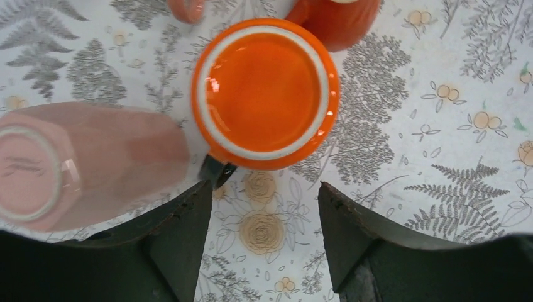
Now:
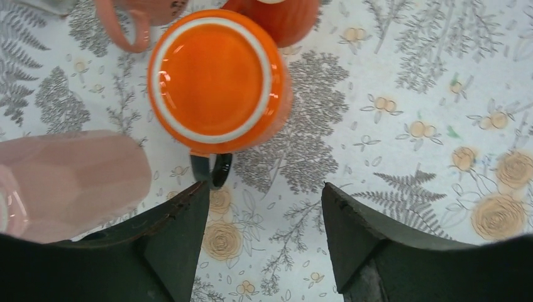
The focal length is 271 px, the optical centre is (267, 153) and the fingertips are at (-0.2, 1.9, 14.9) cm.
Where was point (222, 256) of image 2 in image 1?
[262, 249]
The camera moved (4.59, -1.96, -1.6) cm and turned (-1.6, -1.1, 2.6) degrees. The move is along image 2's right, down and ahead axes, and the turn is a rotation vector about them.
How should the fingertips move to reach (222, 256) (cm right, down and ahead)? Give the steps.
Same point in image 1: (262, 249)
Lens distortion: small
Without the rotation = (262, 249) rotated by (1.6, 1.1, -2.6) degrees = (271, 241)
Disparity in x = 271 - 222 = 49 px
Pixels from centre = 271 - 267 = 4 px
Depth = (focal length * move right - pixels from centre * move ahead) / disparity = (271 * 4.59 - 4 * (-1.6)) / 49 = (1243.89 - (-6.4)) / 49 = 1250.29 / 49 = 25.5 cm
Right of the camera = (x - centre x) * depth / focal length = (222 - 267) * 25.5 / 271 = -4.2 cm
Down from the camera = (y - centre y) * depth / focal length = (256 - 153) * 25.5 / 271 = 9.7 cm
Offset = (right, down, depth) - fingertips = (-4.2, 9.7, 25.5) - (-0.2, 1.9, 14.9) = (-4.0, 7.8, 10.6) cm
Between the fingers? no
